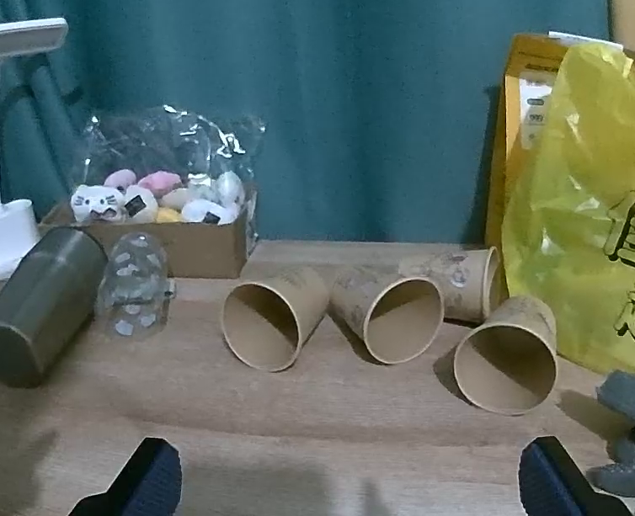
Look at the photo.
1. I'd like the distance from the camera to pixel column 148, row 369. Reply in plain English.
I'd say 0.406 m.
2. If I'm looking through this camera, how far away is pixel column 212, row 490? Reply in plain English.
0.288 m from the camera.
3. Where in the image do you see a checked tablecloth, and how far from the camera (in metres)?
I can't answer that: there isn't a checked tablecloth in the photo.
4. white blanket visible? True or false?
False
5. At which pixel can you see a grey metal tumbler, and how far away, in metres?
column 41, row 306, 0.386 m
